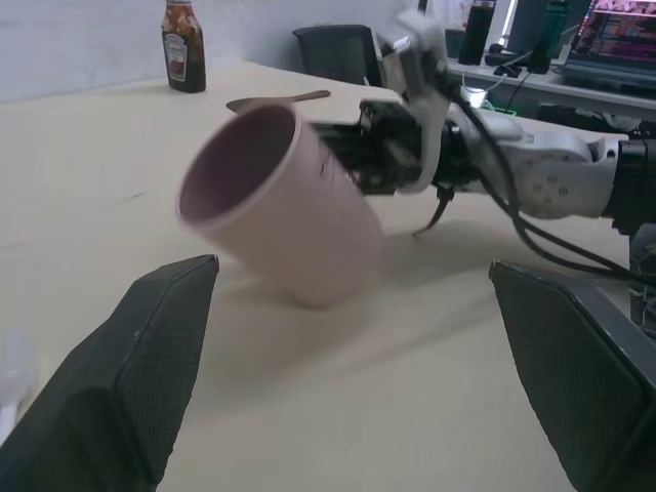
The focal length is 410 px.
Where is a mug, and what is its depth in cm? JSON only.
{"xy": [276, 206], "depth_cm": 18.9}
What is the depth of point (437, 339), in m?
0.246
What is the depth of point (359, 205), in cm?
23.5
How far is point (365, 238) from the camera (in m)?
0.241
